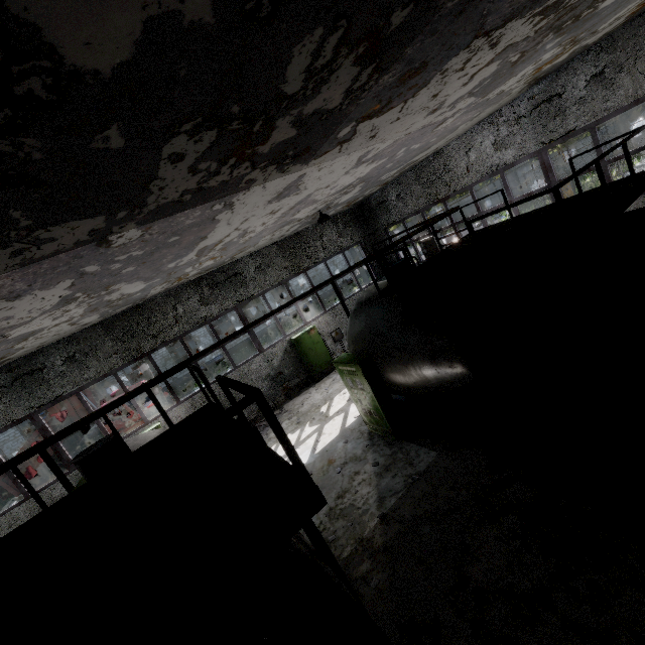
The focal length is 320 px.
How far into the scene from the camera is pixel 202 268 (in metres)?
12.1

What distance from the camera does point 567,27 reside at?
604cm

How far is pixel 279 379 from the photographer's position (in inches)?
601

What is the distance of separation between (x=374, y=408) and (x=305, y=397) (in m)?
6.38

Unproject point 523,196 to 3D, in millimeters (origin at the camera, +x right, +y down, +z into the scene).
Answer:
(7325, -4608, 11750)

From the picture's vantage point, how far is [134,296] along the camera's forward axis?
1068 cm

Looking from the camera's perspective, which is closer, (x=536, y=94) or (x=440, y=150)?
(x=536, y=94)

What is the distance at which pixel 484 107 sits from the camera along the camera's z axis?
939cm

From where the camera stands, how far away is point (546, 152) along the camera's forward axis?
1061 centimetres

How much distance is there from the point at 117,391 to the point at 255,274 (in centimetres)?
1047

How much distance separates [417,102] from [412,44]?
2370 mm

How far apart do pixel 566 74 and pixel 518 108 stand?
1.41 m

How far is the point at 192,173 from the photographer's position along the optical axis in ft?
13.4

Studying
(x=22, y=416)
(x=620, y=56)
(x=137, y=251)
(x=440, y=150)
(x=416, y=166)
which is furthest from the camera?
(x=416, y=166)

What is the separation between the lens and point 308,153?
18.3 feet

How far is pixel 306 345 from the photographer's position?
15555 mm

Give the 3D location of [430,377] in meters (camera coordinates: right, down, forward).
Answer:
(2.41, 1.22, 7.17)

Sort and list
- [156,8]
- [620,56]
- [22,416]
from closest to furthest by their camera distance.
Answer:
[156,8]
[620,56]
[22,416]

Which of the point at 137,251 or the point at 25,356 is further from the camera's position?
the point at 25,356

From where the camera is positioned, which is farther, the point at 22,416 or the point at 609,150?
the point at 22,416

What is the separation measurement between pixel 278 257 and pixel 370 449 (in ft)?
33.2

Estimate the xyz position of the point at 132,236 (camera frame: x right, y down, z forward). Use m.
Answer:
(-3.04, -1.38, 5.16)

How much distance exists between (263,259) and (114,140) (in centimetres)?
1269
